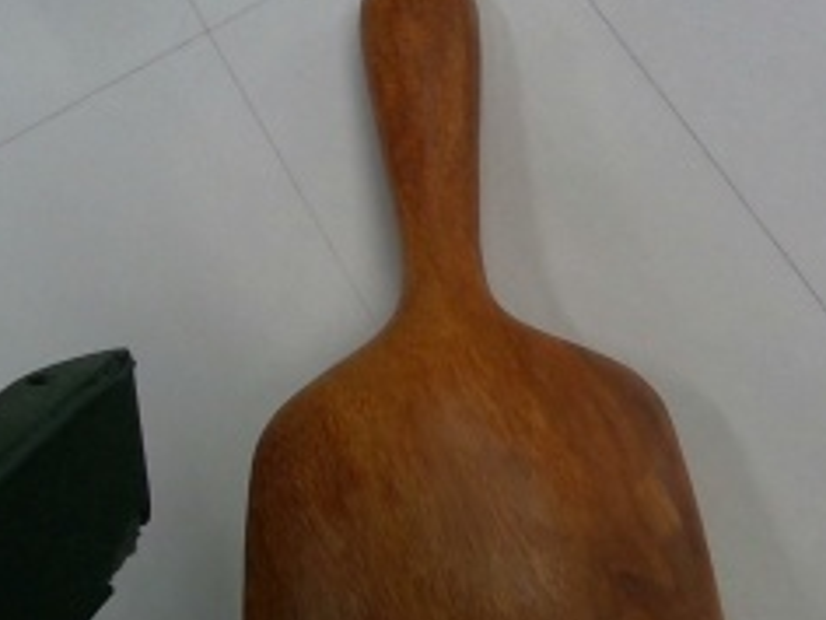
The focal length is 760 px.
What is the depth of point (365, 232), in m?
0.192
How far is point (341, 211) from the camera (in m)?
0.194
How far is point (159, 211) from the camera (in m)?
0.198
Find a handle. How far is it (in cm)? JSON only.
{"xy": [421, 40], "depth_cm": 18.0}
